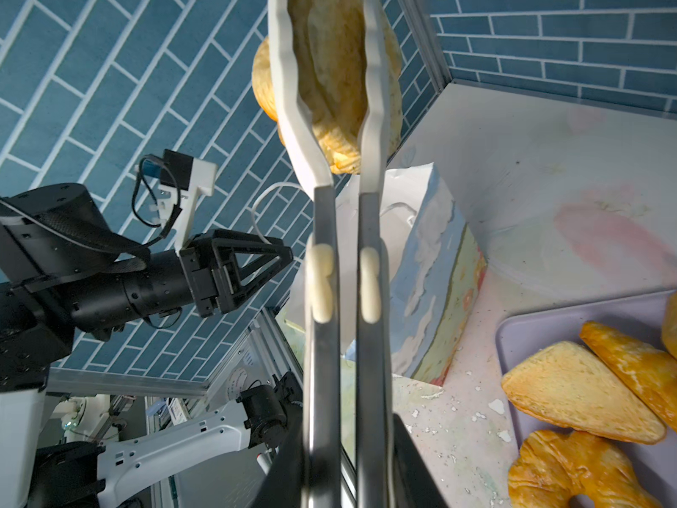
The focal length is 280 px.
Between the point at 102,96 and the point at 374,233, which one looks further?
the point at 102,96

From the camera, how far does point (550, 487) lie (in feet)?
1.014

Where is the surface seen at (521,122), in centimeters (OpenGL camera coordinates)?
(34.7, 23.2, -54.5)

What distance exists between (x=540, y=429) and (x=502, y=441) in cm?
5.1

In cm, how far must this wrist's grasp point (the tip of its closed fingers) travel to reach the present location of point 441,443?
43.2

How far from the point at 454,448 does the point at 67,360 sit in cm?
77.7

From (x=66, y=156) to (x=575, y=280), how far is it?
0.788 meters

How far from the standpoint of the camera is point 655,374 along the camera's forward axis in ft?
0.914

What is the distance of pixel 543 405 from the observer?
341 millimetres

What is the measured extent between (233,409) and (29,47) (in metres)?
0.555

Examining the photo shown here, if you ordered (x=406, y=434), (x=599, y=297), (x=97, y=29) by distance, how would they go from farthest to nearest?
(x=97, y=29)
(x=599, y=297)
(x=406, y=434)

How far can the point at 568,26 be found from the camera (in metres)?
0.440

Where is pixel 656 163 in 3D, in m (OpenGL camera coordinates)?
(0.449, 0.120, -0.401)

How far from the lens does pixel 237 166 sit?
1.960ft

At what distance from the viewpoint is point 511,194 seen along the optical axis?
0.508m

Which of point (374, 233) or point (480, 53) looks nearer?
point (374, 233)

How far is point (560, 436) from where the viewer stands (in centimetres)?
33.4

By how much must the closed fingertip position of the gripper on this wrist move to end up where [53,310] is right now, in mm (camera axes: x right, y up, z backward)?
(-235, 10, -145)

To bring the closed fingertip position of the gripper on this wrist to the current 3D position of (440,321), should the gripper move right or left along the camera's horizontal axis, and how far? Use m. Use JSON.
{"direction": "right", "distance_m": 0.133}

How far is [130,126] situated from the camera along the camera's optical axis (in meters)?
0.482

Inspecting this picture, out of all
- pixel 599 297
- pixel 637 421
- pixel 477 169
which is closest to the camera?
pixel 637 421

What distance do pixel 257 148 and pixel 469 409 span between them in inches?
23.07

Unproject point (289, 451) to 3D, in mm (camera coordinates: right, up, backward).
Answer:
(-12, -44, -67)

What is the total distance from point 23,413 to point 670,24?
0.790m

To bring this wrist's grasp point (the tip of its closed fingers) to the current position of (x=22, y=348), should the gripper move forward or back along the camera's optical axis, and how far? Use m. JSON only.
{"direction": "forward", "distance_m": 0.130}

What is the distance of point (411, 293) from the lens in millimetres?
302

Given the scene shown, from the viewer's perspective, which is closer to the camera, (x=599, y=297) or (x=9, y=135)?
(x=599, y=297)
